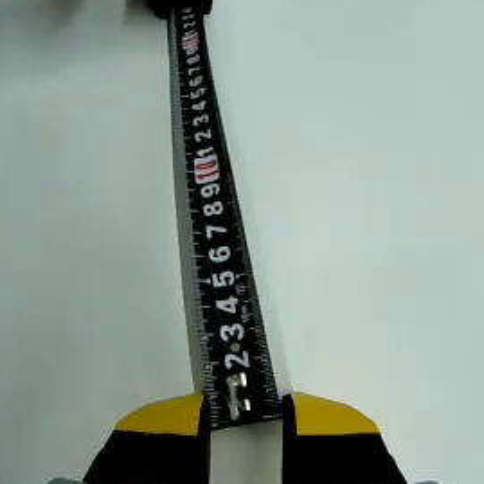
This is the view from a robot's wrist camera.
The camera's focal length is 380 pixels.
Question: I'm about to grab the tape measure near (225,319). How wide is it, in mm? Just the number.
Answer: 25

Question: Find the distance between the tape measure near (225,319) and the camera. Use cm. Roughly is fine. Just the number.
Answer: 13

